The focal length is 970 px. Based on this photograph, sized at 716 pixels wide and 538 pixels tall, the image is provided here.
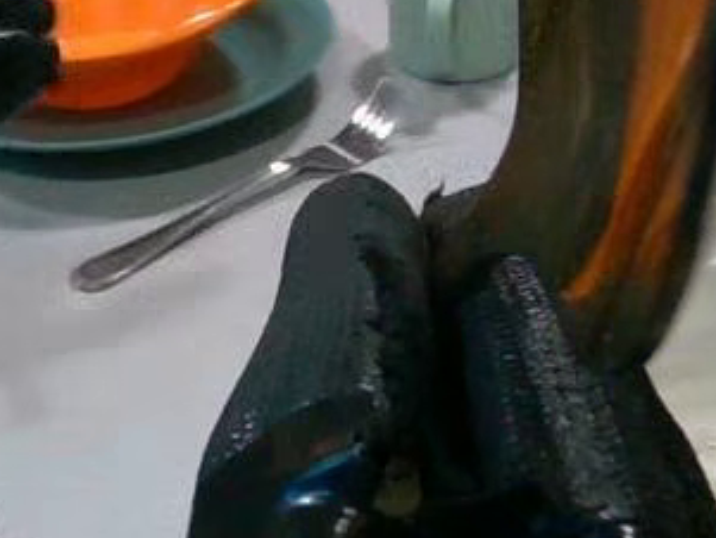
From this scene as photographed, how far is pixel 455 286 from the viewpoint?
7.7cm

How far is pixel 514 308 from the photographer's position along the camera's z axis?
7.1 centimetres

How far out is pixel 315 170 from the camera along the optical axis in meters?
0.449

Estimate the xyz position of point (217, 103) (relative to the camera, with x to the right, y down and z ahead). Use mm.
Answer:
(-72, -85, 480)

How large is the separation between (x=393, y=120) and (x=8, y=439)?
23.8 cm

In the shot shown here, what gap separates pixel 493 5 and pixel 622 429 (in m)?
0.441

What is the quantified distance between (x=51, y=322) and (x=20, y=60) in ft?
0.531

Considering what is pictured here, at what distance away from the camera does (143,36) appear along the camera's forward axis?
0.435 metres

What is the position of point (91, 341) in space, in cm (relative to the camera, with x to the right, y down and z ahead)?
(-10.4, 2.7, 37.4)

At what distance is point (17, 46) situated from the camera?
0.242 meters

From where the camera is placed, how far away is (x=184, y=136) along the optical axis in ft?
1.544

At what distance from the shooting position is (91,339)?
14.76 inches

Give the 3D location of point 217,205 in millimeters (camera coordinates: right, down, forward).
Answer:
(-64, -29, 429)

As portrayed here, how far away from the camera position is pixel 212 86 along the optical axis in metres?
0.492

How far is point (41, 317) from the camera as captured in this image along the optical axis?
1.257ft
